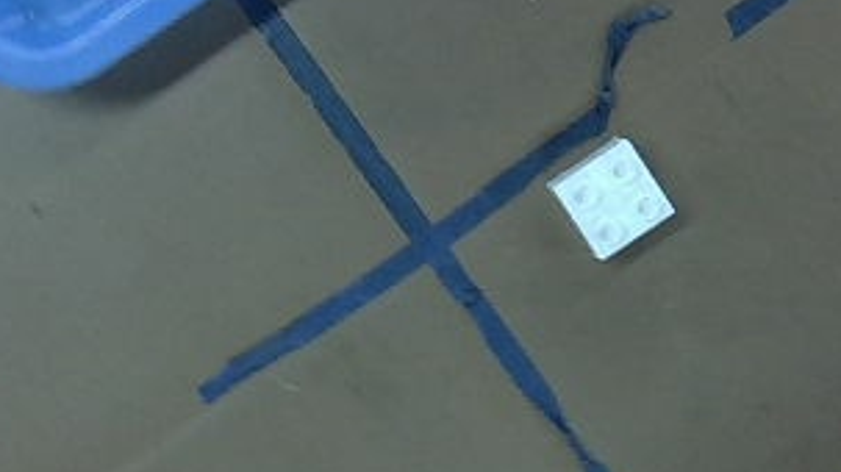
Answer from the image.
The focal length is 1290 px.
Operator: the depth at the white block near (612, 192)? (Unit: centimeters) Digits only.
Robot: 45.4
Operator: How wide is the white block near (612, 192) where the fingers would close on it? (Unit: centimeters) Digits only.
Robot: 3.1
